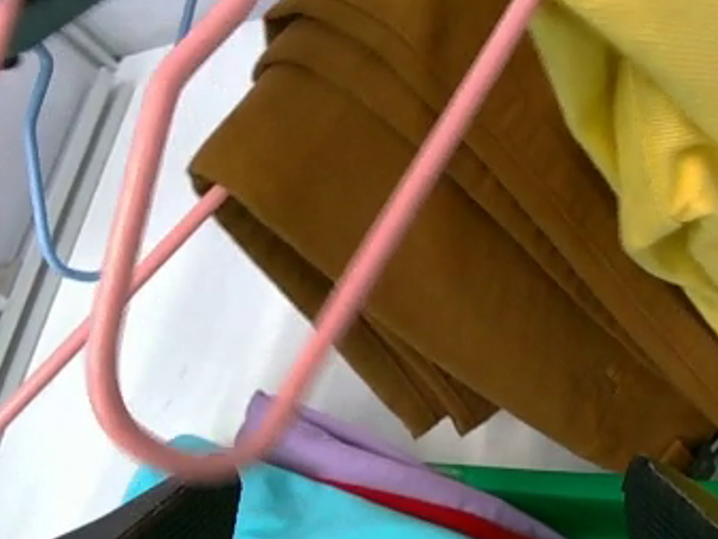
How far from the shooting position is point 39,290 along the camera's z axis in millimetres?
809

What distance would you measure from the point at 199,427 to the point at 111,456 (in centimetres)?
8.9

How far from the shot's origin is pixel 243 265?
0.671 metres

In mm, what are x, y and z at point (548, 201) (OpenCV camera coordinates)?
(51, -18, 225)

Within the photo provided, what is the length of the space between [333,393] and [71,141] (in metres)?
0.484

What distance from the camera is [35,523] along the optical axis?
657 mm

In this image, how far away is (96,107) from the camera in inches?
36.25

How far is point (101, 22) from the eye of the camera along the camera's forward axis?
3.175 ft

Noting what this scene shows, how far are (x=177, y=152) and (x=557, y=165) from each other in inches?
25.07

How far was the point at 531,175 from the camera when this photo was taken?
222 millimetres

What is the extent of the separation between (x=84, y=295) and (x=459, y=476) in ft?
1.654

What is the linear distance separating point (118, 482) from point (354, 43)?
49.7 centimetres

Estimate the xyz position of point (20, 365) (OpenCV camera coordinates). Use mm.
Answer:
(-307, 89, 781)

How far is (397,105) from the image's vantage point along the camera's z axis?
21.1 centimetres

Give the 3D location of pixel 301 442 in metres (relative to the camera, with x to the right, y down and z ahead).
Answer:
(-0.029, 0.085, 0.411)

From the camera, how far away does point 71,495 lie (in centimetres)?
64.7

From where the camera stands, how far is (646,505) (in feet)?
0.423

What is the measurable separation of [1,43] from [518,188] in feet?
0.404
